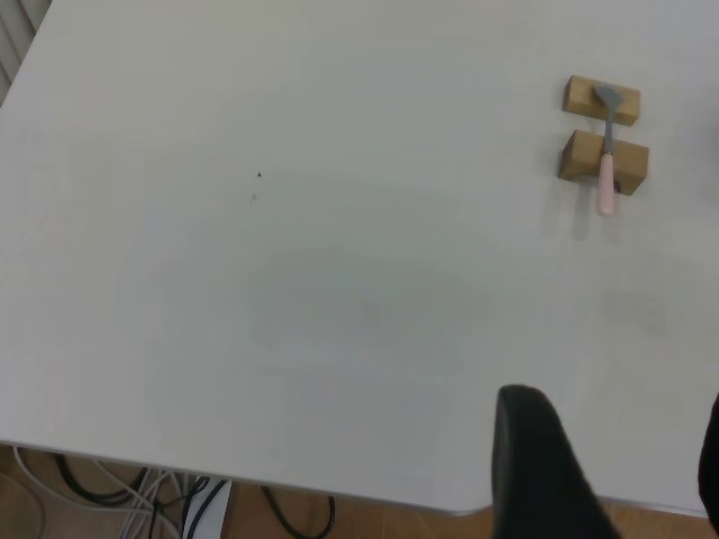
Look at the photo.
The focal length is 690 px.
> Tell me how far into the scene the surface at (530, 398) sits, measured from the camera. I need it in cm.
11.7
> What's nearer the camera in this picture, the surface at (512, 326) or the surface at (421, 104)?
surface at (512, 326)
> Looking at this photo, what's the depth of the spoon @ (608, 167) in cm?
53.5
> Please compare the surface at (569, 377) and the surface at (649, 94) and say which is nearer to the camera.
surface at (569, 377)
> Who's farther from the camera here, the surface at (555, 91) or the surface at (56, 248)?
surface at (555, 91)
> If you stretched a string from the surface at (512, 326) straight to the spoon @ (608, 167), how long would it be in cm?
14.6
